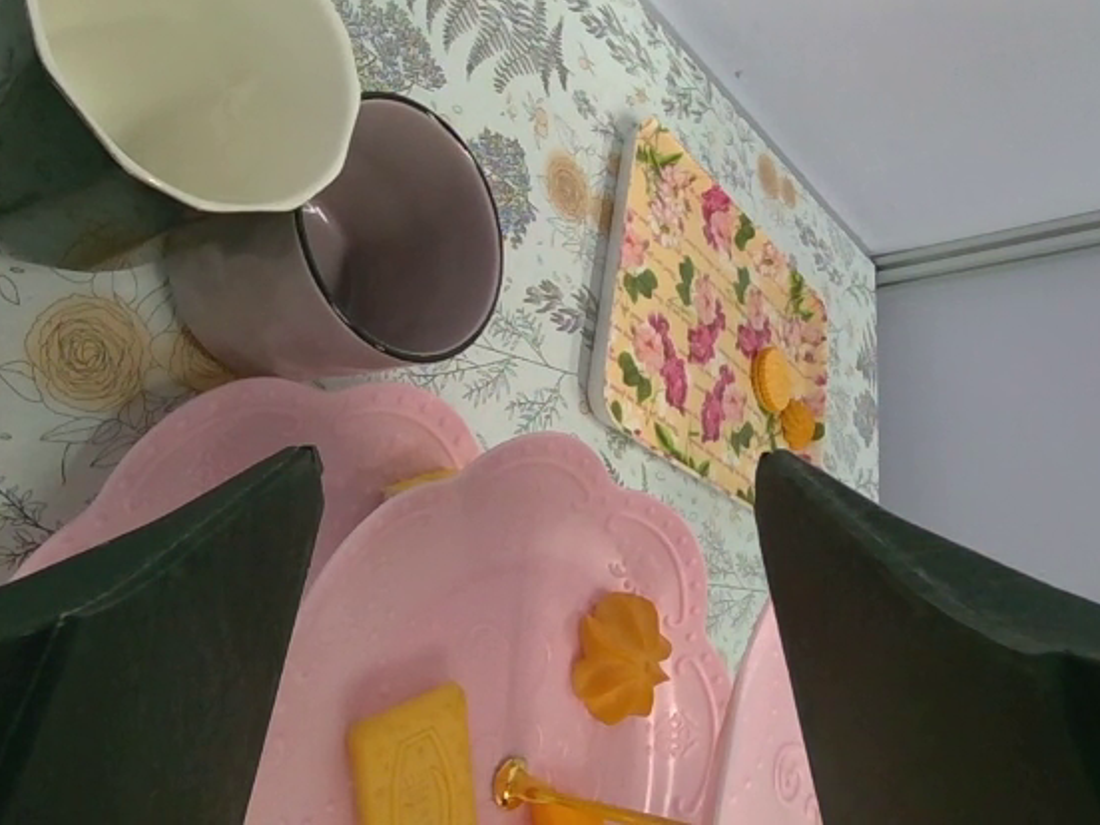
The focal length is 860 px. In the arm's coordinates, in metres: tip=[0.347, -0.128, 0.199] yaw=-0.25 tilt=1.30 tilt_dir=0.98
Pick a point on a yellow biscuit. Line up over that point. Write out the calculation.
Yellow biscuit: pixel (409, 744)
Going straight down, the gripper lands at: (75, 514)
Offset right in the image ≈ 0.045 m
Offset up in the image ≈ -0.060 m
Image right, in the arm's axes = (cos(yaw), sin(yaw)) = (cos(-0.25), sin(-0.25)) = (0.969, -0.247)
Image up, in the arm's axes = (-sin(yaw), cos(yaw)) = (0.247, 0.969)
Move = offset right * image right + offset up * image up = 0.045 * (0.969, -0.247) + (-0.060) * (0.247, 0.969) = (0.029, -0.069) m
New position = tip + move = (0.347, -0.128) + (0.029, -0.069) = (0.376, -0.197) m
Distance to move = sqrt(0.029^2 + (-0.069)^2) = 0.075 m
Lined up to begin with (within 0.02 m)? 0.075 >= 0.02, so no
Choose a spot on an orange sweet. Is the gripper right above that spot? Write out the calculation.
Orange sweet: pixel (626, 646)
Going straight down, the gripper lands at: (75, 514)
Offset right in the image ≈ 0.130 m
Offset up in the image ≈ -0.039 m
Image right, in the arm's axes = (cos(yaw), sin(yaw)) = (cos(-0.25), sin(-0.25)) = (0.969, -0.247)
Image up, in the arm's axes = (-sin(yaw), cos(yaw)) = (0.247, 0.969)
Move = offset right * image right + offset up * image up = 0.130 * (0.969, -0.247) + (-0.039) * (0.247, 0.969) = (0.116, -0.070) m
New position = tip + move = (0.347, -0.128) + (0.116, -0.070) = (0.463, -0.198) m
Distance to move = sqrt(0.116^2 + (-0.070)^2) = 0.135 m
Lined up (within 0.02 m)? 0.135 >= 0.02, so no
